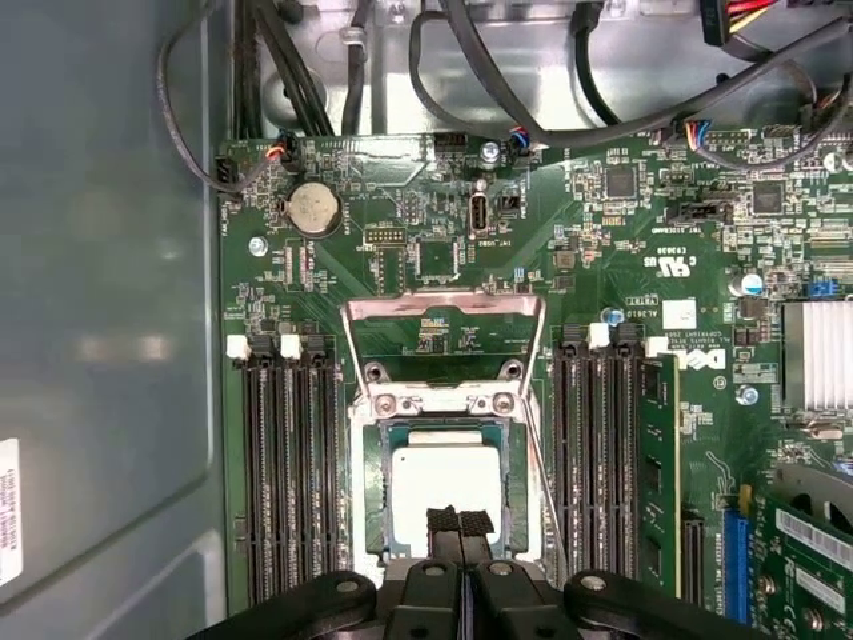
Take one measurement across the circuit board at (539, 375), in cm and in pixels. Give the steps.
True size ≈ 22.4 cm
Edge pixels: (222, 377), (782, 374)
Size in pixels = √((782 - 222)² + (377 - 374)²) = 560 px
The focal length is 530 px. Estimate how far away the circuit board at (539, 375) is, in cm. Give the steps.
Distance from the camera = focal length · true size / size in pixels = 530 · 22.4 / 560 = 21.2 cm
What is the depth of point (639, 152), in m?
0.21
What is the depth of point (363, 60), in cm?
22.6
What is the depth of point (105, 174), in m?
0.15
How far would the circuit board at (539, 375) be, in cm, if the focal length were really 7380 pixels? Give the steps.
Distance from the camera = focal length · true size / size in pixels = 7380 · 22.4 / 560 = 295.2 cm
